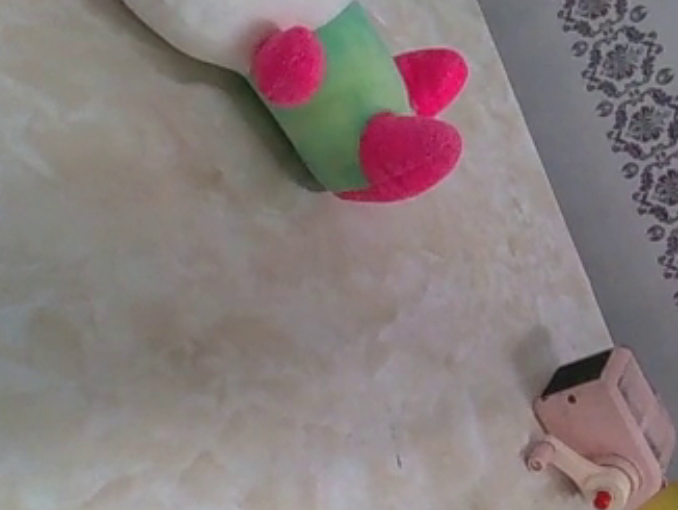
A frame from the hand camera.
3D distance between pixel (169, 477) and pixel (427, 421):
16.4 centimeters
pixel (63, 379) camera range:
26.9 centimeters
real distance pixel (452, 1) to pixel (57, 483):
52.6 centimeters
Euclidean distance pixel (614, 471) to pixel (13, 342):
34.5 centimeters
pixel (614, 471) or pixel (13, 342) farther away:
Pixel (614, 471)
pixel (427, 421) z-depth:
41.0 centimeters
